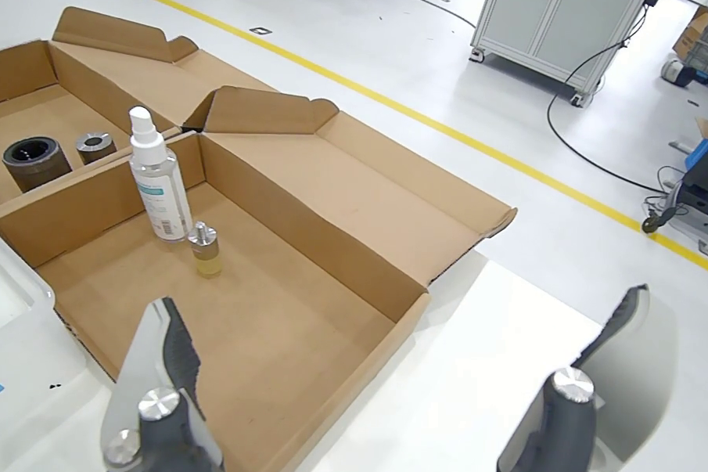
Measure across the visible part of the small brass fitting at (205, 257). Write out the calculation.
Physical size ≈ 5.8 cm
Endpoints: (200, 221), (209, 277)
Size in the image = √((209 - 200)² + (277 - 221)²) = 57 px
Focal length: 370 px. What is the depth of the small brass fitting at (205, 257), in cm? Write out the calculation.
Depth = focal length × physical size / size in the image = 370 × 5.8 / 57 = 37.6 cm
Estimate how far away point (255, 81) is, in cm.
66.2
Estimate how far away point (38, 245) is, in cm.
34.3
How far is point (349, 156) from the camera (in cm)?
57.2
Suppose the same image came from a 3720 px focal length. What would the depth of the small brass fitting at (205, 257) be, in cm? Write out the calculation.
Depth = focal length × physical size / size in the image = 3720 × 5.8 / 57 = 378.5 cm
